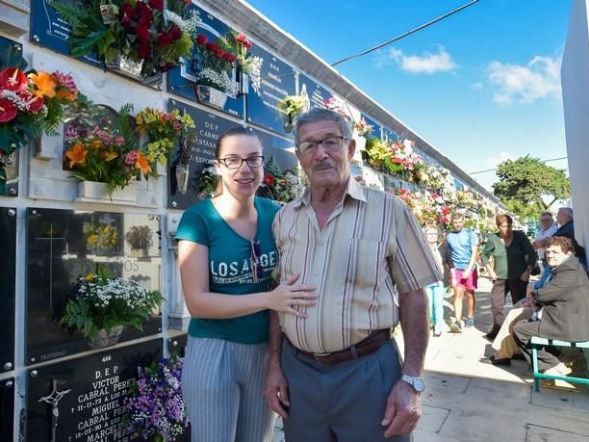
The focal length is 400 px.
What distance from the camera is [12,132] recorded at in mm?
1793

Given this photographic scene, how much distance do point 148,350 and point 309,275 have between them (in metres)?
1.66

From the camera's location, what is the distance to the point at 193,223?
168 cm

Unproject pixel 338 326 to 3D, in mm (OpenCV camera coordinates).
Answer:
(161, 389, 1480)

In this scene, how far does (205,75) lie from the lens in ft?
10.6

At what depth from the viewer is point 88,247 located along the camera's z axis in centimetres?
236

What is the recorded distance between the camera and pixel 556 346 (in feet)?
12.8

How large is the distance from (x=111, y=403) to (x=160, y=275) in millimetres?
832

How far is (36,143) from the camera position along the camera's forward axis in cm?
207

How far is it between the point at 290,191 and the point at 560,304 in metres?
2.74

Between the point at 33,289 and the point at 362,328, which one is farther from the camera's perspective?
the point at 33,289

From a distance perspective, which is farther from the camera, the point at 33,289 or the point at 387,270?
the point at 33,289

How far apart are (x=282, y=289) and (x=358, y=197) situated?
46cm

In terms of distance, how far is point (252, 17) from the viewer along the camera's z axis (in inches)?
149

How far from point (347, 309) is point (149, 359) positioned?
1765mm

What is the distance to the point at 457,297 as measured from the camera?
608 centimetres

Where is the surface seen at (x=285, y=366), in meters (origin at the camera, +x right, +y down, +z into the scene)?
(-0.04, 0.60, 1.65)

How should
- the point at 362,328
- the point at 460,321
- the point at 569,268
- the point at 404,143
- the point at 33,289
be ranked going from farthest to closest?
the point at 404,143 → the point at 460,321 → the point at 569,268 → the point at 33,289 → the point at 362,328

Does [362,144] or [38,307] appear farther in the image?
[362,144]

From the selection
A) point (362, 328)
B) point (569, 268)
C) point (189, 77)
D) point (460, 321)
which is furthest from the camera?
point (460, 321)

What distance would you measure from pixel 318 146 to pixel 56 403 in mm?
1930

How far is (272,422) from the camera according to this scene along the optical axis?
186 cm

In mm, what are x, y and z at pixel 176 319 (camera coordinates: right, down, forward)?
(-826, 688, 2822)
